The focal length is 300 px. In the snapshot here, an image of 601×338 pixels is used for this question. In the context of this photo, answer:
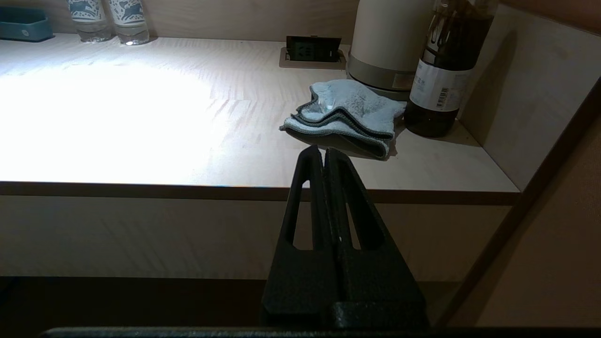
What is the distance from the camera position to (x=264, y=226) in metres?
0.34

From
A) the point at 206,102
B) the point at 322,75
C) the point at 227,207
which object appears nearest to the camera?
the point at 227,207

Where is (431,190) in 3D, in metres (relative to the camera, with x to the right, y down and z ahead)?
(0.141, 0.021, 0.324)

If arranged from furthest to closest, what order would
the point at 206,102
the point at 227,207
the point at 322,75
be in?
1. the point at 322,75
2. the point at 206,102
3. the point at 227,207

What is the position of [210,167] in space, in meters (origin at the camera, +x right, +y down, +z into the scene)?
(-0.100, -0.004, 0.332)

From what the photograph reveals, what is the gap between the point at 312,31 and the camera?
703 mm

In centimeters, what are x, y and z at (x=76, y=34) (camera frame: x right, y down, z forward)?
(-52.5, -32.1, 70.1)

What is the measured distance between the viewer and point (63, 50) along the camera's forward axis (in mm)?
607

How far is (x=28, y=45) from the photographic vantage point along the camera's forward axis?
622 millimetres

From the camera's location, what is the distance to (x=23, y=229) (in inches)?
13.26

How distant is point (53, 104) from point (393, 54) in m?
0.50

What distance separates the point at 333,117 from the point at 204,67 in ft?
1.08

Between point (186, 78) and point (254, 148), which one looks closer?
point (254, 148)

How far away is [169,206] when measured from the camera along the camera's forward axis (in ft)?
1.05

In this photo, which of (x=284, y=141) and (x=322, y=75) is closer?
(x=284, y=141)

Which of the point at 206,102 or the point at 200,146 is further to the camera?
the point at 206,102

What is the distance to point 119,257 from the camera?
37.2 centimetres

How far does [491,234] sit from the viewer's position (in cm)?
36.4

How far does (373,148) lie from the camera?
1.189 ft

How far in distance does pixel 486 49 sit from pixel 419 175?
0.630 ft

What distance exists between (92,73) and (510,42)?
63.2 centimetres

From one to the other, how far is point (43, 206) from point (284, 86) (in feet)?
1.18

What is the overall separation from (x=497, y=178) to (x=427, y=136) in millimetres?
97
